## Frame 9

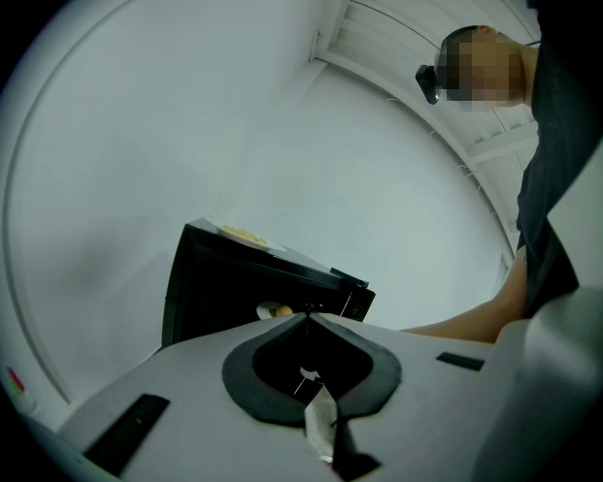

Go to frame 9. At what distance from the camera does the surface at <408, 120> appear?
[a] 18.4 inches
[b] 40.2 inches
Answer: [b]
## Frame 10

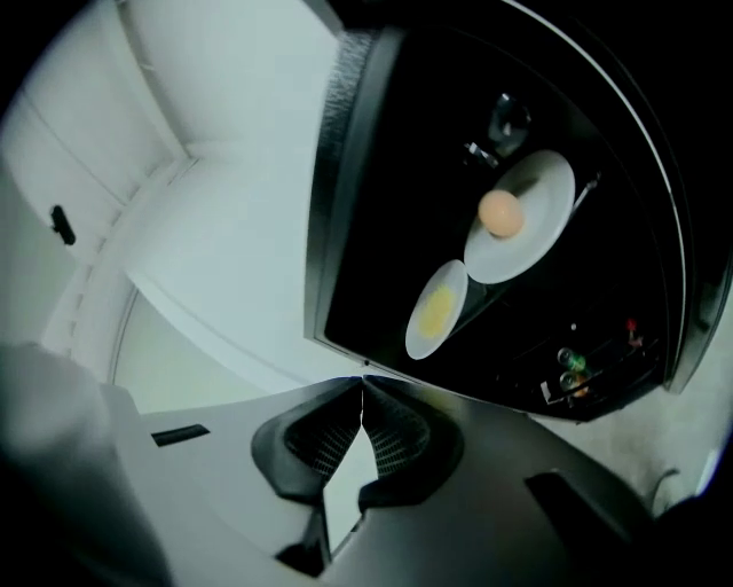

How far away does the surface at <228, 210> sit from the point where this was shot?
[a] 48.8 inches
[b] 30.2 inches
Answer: [b]
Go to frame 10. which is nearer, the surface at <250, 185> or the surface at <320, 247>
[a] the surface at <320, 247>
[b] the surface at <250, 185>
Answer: [a]
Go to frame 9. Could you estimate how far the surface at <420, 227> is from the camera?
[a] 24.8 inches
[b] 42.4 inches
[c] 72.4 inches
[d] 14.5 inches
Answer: [b]
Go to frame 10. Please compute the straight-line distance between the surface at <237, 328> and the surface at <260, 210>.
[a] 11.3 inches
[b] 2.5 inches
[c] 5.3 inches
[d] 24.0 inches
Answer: [d]
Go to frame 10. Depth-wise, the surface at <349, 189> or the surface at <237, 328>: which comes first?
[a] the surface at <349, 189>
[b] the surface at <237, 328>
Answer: [a]
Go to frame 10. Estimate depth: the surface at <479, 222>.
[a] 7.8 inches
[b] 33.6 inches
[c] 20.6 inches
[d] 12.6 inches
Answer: [a]
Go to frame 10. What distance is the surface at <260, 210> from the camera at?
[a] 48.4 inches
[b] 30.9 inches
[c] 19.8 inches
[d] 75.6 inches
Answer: [b]
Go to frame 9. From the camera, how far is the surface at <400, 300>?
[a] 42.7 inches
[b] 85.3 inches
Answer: [a]
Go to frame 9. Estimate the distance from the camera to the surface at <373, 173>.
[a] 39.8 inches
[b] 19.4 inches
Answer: [a]
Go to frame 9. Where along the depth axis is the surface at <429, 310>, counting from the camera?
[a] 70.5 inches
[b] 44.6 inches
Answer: [b]
